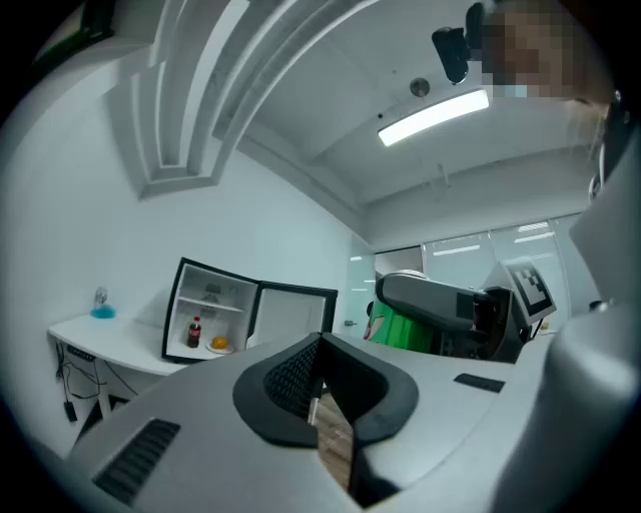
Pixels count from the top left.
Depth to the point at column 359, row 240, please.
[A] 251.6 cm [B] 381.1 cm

A

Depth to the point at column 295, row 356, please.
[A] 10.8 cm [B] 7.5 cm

B

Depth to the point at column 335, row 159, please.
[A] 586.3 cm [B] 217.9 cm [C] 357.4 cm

B

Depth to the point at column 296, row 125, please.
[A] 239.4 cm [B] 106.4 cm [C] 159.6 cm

C

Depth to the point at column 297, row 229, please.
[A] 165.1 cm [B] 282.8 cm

A

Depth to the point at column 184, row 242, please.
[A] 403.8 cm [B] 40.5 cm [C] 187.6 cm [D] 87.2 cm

D

